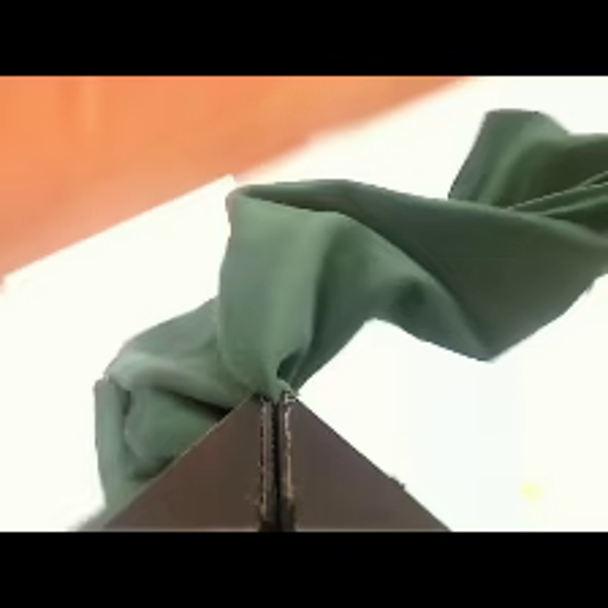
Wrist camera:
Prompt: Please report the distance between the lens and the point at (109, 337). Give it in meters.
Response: 0.72

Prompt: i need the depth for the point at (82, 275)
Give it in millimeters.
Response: 756

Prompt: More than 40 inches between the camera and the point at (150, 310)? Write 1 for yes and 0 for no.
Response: 0

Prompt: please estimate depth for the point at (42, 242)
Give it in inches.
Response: 29

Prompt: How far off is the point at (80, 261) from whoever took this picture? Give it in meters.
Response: 0.77

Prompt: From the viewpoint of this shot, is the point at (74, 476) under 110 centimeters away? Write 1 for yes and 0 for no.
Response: 1

